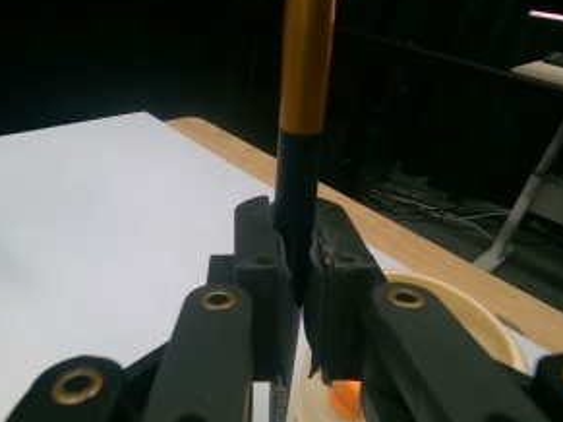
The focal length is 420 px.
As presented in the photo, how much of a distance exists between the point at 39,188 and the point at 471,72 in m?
0.976

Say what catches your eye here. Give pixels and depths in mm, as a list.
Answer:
- upright black-and-gold pen (302, 119): 78 mm

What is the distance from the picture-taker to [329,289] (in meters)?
0.078

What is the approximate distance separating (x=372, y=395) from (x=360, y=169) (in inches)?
64.62

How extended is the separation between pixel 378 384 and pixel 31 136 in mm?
566

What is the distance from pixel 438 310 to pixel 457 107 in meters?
2.055

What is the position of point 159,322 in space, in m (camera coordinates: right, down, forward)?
(-0.091, 0.083, 0.308)

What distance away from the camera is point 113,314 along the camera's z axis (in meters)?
0.306

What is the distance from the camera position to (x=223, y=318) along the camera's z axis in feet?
0.213

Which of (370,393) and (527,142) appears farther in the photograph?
(527,142)

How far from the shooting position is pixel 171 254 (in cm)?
37.5

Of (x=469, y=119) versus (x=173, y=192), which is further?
(x=469, y=119)

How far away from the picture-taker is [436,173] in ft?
6.938

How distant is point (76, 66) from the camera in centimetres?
115.5

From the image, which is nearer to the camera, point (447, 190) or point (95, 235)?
point (95, 235)

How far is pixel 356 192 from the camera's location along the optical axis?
174.8 centimetres

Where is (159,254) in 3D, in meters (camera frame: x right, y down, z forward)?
(-0.110, 0.039, 0.372)

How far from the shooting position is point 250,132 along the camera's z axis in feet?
5.312
